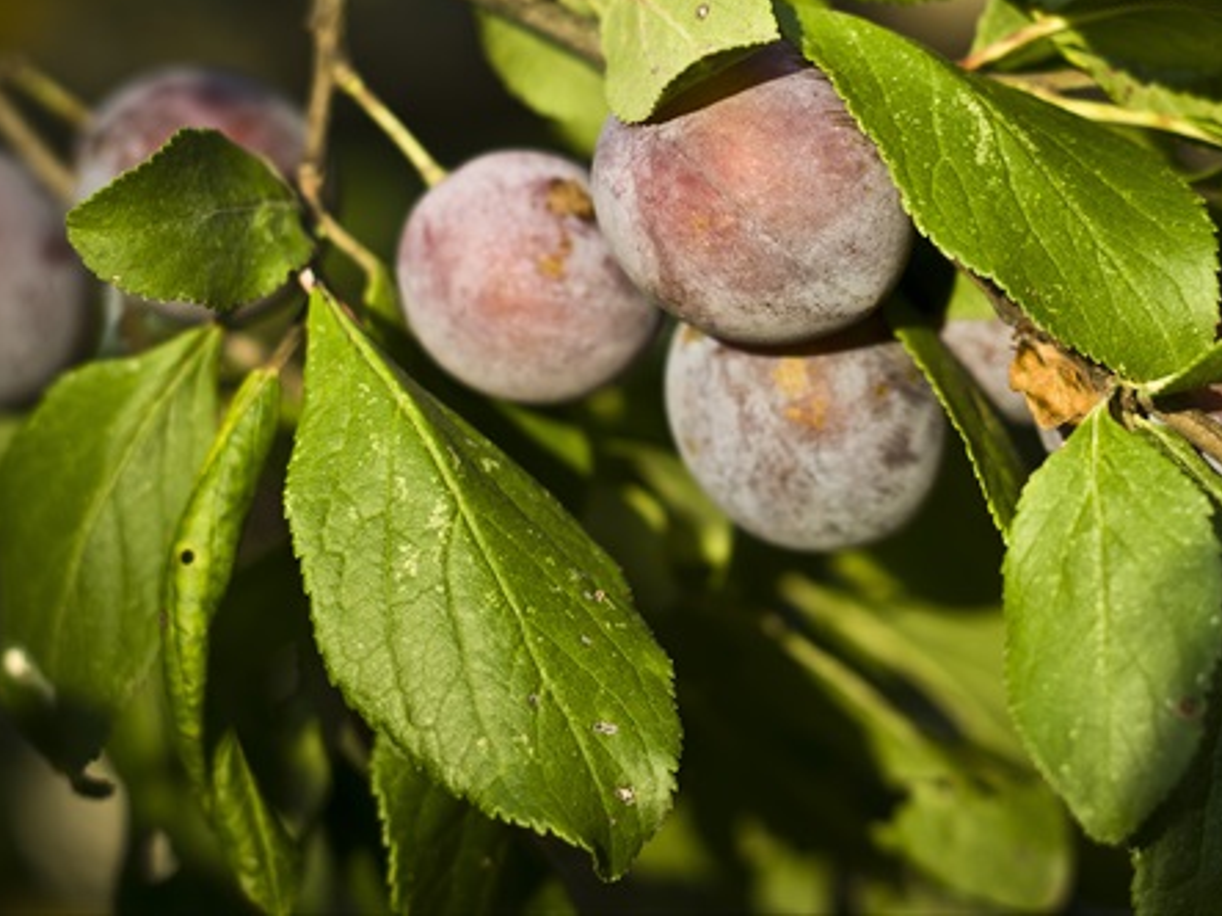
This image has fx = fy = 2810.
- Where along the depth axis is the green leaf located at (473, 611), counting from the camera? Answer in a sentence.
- It's 243mm away.
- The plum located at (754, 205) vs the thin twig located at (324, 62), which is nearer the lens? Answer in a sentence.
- That's the plum.
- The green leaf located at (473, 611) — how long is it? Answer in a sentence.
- I'd put the green leaf located at (473, 611) at 55mm.
